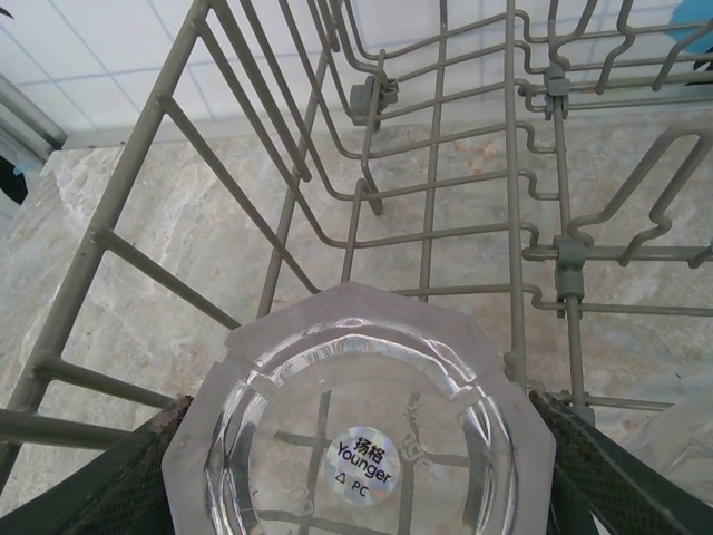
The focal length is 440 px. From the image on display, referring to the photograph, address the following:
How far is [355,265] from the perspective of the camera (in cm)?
26.3

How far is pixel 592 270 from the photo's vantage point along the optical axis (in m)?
0.227

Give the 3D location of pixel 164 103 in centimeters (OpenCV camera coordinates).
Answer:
(-4.8, -4.2, 10.9)

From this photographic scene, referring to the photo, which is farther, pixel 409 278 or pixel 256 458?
pixel 409 278

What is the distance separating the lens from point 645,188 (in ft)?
0.795

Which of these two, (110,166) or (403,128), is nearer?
(403,128)

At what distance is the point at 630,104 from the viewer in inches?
10.61

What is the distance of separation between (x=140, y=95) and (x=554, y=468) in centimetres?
41.5

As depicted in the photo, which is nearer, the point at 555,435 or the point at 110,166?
the point at 555,435

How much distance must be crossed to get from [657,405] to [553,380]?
4.4cm

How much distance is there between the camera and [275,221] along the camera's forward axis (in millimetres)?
293

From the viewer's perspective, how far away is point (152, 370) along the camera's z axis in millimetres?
262

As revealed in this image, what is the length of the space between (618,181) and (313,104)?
17.8 cm

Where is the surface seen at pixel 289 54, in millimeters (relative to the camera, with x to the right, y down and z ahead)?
(-48, -158, 319)

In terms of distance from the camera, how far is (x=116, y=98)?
38.3cm

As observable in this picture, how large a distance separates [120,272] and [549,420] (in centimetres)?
30.2

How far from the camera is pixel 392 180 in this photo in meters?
0.285

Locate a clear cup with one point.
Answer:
[362, 428]
